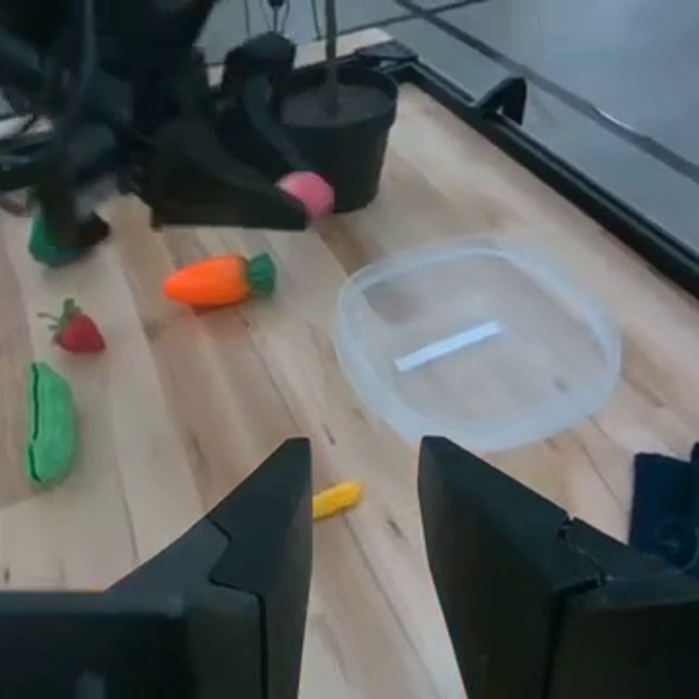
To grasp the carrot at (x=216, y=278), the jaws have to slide left.
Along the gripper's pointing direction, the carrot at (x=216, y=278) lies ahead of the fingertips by 39.4 cm.
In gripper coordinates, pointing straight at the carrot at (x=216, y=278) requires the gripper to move down.
